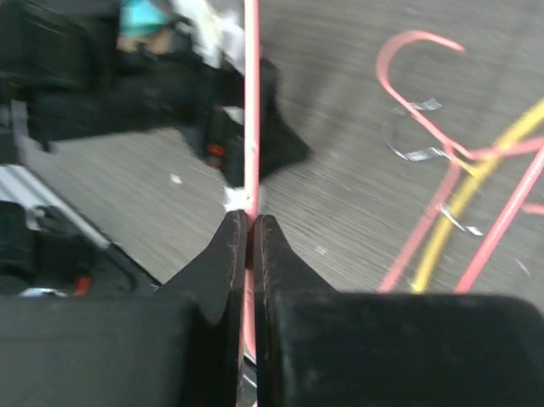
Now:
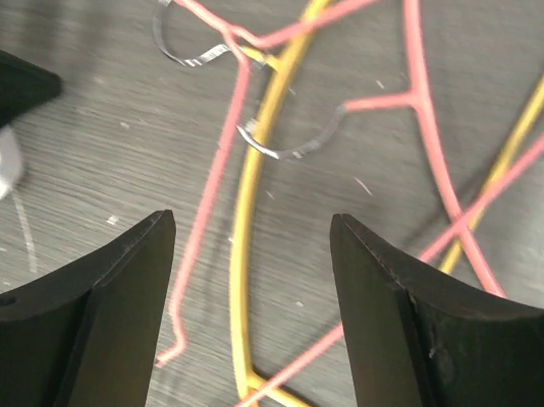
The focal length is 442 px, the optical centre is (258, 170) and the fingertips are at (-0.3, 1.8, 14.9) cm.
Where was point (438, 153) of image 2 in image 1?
out of view
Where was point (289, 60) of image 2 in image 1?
[483, 171]
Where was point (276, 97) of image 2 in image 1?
[469, 193]
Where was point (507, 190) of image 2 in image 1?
out of view
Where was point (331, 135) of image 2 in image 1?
[505, 227]
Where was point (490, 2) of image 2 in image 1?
out of view
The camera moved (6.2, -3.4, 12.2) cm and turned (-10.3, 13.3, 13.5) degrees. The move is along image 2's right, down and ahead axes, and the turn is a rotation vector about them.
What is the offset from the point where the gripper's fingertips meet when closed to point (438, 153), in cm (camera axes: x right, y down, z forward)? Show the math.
In image 1: out of view, so can't triangulate
Estimated depth ≈ 19.8 cm
Right of the camera = (x - centre x) * depth / focal length = (438 - 258) * 19.8 / 442 = 8.1 cm
Down from the camera = (y - centre y) * depth / focal length = (153 - 170) * 19.8 / 442 = -0.8 cm
From the fingertips = (right, down, depth) - fingertips = (8.1, -0.8, 19.8) - (-0.3, 1.8, 14.9) = (8.4, -2.6, 4.9) cm
Between the fingers? no
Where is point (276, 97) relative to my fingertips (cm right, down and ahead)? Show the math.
In image 1: (469, 193)
Lens distortion: small
With the camera's turn undone = (469, 193) rotated by (10.3, -13.3, -13.5) degrees = (347, 79)
Disparity in x = 347 - 276 = 71 px
Pixels from centre = 347 - 258 = 89 px
Depth = (focal length * move right - pixels from centre * move ahead) / disparity = (442 * 6.2 - 89 * 12.2) / 71 = (2740.4 - 1085.8) / 71 = 1654.6 / 71 = 23.3 cm
Right of the camera = (x - centre x) * depth / focal length = (276 - 258) * 23.3 / 442 = 0.9 cm
Down from the camera = (y - centre y) * depth / focal length = (97 - 170) * 23.3 / 442 = -3.8 cm
From the fingertips = (right, down, depth) - fingertips = (0.9, -3.8, 23.3) - (-0.3, 1.8, 14.9) = (1.2, -5.6, 8.4) cm
Between the fingers? no
